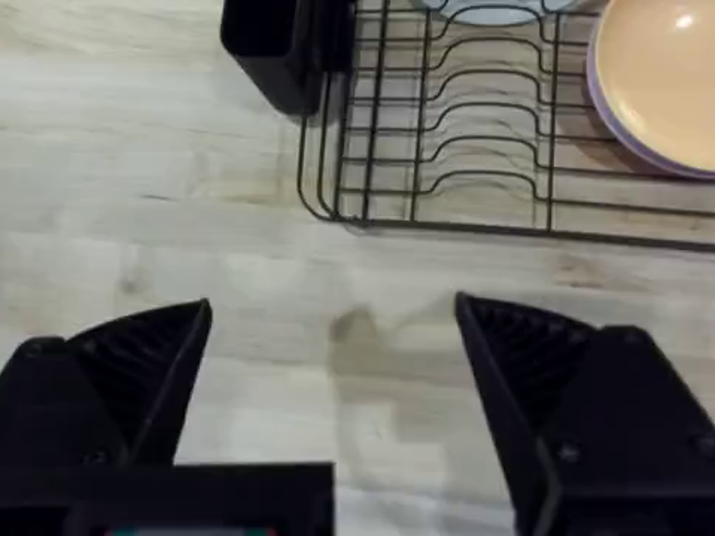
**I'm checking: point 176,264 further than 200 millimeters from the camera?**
yes

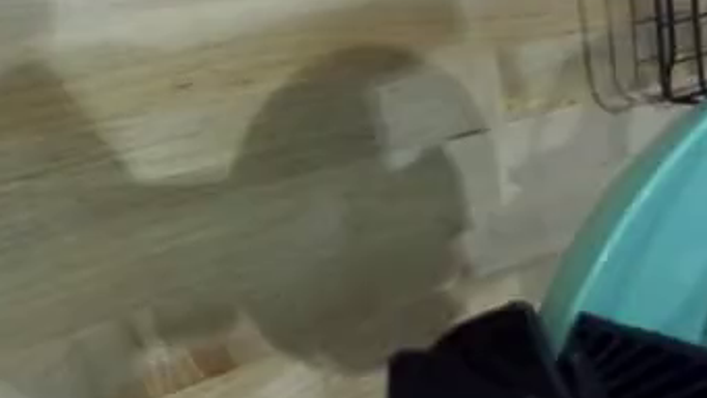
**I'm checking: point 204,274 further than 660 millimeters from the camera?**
no

